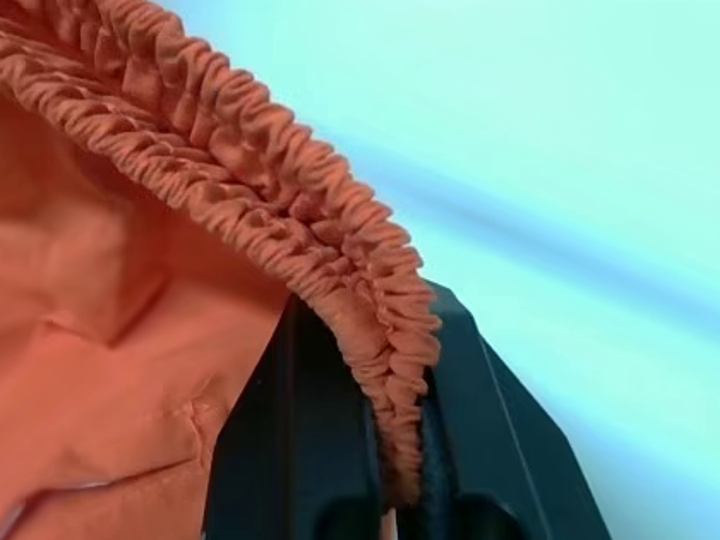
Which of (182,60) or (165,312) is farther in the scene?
(165,312)

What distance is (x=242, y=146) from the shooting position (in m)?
0.068

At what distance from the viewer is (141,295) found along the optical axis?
0.367 feet

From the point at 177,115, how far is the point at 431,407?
0.038 metres

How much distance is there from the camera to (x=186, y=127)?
67mm

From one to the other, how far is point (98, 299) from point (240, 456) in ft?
0.192

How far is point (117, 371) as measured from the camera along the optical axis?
11.1 cm

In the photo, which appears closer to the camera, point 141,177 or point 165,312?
point 141,177

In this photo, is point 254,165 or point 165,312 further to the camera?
point 165,312

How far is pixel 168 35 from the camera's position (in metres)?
0.062

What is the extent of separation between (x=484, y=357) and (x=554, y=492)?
1.4 centimetres

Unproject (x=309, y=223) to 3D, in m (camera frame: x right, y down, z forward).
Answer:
(-0.005, -0.005, 0.068)

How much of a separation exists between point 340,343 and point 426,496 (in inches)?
0.63

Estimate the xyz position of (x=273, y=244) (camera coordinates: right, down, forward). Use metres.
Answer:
(-0.008, -0.003, 0.066)

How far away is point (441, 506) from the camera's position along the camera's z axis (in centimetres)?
6.3

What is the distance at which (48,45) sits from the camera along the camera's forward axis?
0.065 metres

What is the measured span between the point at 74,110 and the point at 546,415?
0.179 ft

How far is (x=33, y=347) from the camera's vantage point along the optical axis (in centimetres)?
11.4

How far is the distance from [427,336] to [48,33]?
0.162 feet

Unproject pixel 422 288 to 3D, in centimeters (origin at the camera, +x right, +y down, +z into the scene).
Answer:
(0.6, 0.2, 6.7)

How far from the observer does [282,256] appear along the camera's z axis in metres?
0.066
